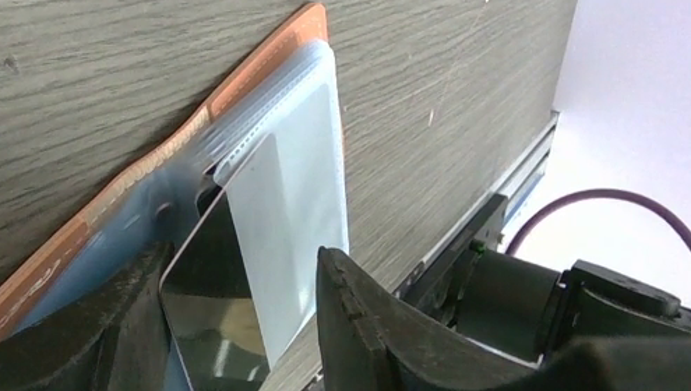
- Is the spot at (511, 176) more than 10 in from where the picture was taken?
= yes
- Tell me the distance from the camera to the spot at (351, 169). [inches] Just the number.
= 9.6
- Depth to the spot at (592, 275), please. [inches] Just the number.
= 15.3
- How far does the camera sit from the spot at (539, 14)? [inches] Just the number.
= 18.4
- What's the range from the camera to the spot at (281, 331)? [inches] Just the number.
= 7.9
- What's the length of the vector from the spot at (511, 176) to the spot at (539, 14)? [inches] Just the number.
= 5.5
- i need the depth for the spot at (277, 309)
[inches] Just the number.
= 7.6
